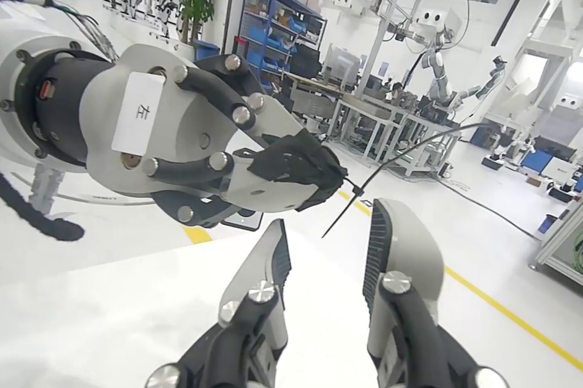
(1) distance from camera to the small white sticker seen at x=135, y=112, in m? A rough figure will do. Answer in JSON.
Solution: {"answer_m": 0.13}
